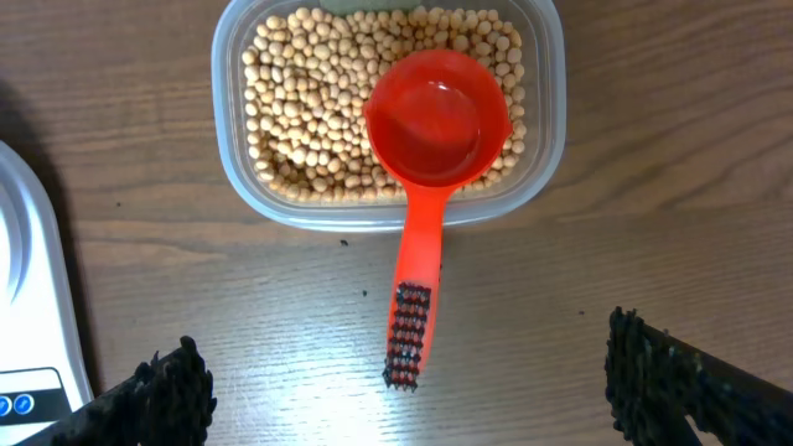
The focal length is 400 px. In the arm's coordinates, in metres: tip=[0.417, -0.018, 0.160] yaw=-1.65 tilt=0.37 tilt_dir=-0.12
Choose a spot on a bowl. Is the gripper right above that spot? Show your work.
Bowl: at (475, 206)
Where the gripper would land: (389, 285)
Offset right in the image ≈ 0.042 m
Offset up in the image ≈ 0.037 m
Image right, in the arm's axes = (cos(yaw), sin(yaw)) = (cos(-1.65), sin(-1.65)) = (-0.079, -0.997)
Image up, in the arm's axes = (-sin(yaw), cos(yaw)) = (0.997, -0.079)
Move = offset right × image right + offset up × image up = 0.042 × (-0.079, -0.997) + 0.037 × (0.997, -0.079) = (0.034, -0.045) m
New position = tip + move = (0.417, -0.018) + (0.034, -0.045) = (0.451, -0.063) m
Length of the move = √(0.034² + (-0.045)²) = 0.056 m
Lined up (within 0.02 m)? 0.056 ≥ 0.02, so no
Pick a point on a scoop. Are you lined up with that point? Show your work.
Scoop: at (439, 128)
Where the gripper would land: (389, 285)
Offset right in the image ≈ 0.023 m
Offset up in the image ≈ 0.074 m
Image right, in the arm's axes = (cos(yaw), sin(yaw)) = (cos(-1.65), sin(-1.65)) = (-0.079, -0.997)
Image up, in the arm's axes = (-sin(yaw), cos(yaw)) = (0.997, -0.079)
Move = offset right × image right + offset up × image up = 0.023 × (-0.079, -0.997) + 0.074 × (0.997, -0.079) = (0.072, -0.029) m
New position = tip + move = (0.417, -0.018) + (0.072, -0.029) = (0.489, -0.047) m
Length of the move = √(0.072² + (-0.029)²) = 0.078 m
Lined up (within 0.02 m)? 0.078 ≥ 0.02, so no
